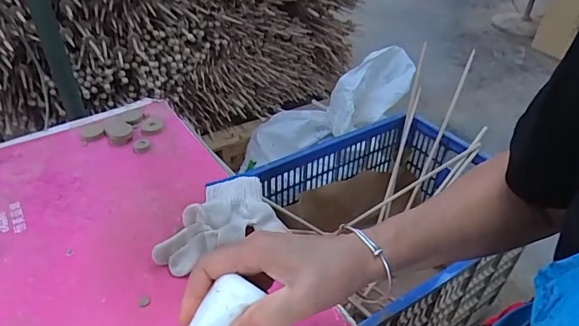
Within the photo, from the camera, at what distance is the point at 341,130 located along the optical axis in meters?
1.313

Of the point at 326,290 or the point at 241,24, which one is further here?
the point at 241,24

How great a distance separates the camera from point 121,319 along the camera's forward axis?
41.6 centimetres

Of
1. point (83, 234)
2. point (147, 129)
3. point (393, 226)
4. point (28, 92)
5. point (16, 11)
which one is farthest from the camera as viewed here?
point (28, 92)

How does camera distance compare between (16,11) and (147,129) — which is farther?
(16,11)

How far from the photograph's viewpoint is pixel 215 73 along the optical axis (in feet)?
4.847

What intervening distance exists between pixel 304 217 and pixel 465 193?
2.511ft

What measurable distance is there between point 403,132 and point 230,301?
38.58 inches

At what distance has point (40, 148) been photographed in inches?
24.71

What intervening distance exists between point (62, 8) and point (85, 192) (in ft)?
2.725

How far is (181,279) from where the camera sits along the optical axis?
449mm

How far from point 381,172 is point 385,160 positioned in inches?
1.50

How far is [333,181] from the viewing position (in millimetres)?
1157

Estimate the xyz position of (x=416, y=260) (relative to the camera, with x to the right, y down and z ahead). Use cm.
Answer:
(10.7, 8.2, 34.5)

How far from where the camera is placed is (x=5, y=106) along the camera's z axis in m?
1.206

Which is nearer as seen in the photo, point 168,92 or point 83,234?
point 83,234

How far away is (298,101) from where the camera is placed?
1.754m

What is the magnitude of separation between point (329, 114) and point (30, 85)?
91.4cm

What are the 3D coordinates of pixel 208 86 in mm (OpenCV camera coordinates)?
(-292, -275, 1481)

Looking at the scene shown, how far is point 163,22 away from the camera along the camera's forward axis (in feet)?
4.309

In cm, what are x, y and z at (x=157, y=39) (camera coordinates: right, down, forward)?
(-42.1, -39.5, 132.2)

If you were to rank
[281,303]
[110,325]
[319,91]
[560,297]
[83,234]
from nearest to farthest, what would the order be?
1. [560,297]
2. [281,303]
3. [110,325]
4. [83,234]
5. [319,91]

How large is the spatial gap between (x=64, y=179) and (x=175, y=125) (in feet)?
0.608
